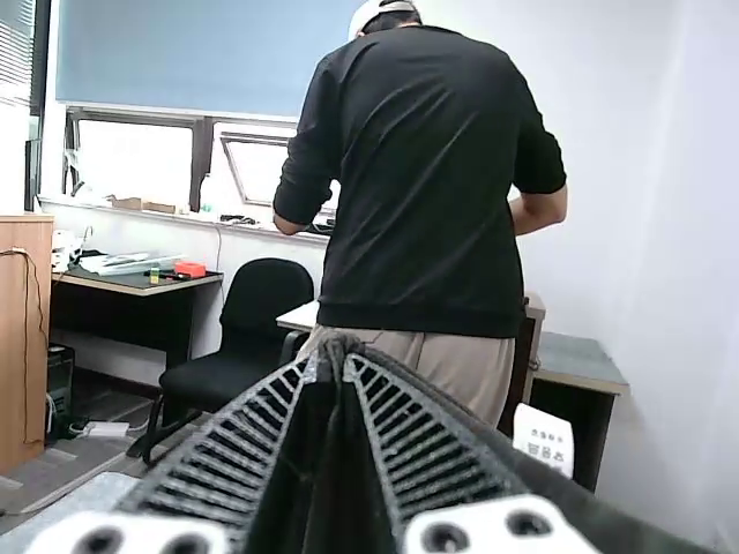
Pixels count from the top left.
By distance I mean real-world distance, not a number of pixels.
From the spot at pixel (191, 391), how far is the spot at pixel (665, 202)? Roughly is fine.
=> Around 5 ft, point to point.
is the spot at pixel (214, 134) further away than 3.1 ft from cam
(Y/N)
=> Y
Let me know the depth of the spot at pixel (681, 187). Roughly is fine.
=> It's about 4 ft away.
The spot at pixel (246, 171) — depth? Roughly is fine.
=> It's roughly 7 ft from the lens.
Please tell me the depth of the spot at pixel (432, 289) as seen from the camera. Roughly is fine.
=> It's 2 ft away.
